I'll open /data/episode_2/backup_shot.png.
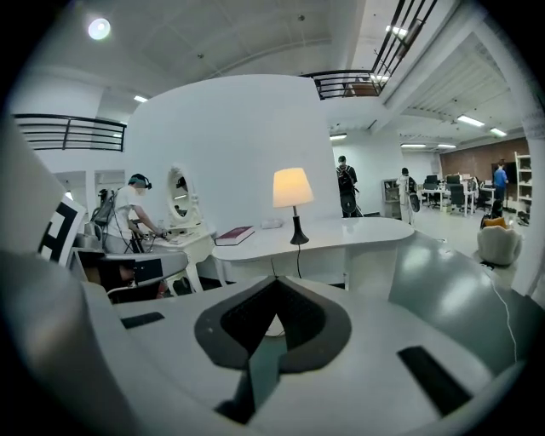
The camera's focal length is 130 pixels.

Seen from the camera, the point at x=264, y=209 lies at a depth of 1124mm.
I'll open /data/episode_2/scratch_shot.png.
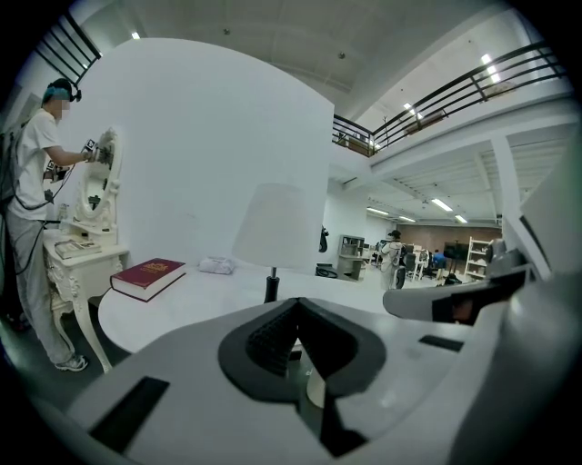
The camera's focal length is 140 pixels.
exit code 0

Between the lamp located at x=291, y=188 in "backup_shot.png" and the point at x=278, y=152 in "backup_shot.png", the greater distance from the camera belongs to the point at x=278, y=152 in "backup_shot.png".
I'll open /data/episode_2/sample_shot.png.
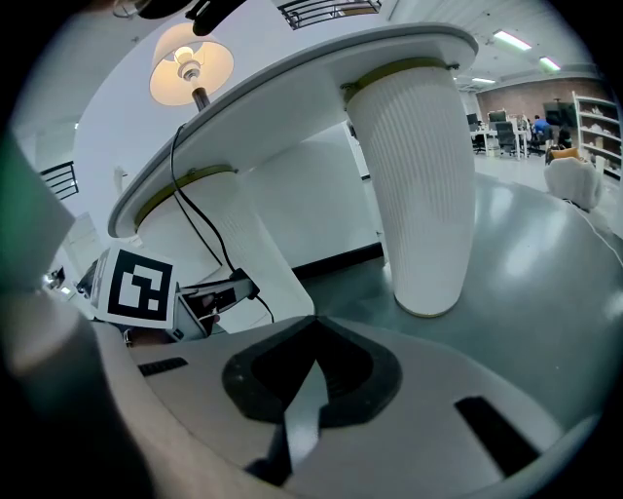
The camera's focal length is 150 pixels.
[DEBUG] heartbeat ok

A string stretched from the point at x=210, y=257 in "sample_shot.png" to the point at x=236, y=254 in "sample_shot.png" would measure 71mm.
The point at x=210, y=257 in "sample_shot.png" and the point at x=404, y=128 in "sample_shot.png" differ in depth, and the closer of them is the point at x=404, y=128 in "sample_shot.png".
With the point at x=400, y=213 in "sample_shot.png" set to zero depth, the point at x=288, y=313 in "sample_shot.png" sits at 211mm.
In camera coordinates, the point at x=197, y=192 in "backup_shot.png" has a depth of 1286mm.
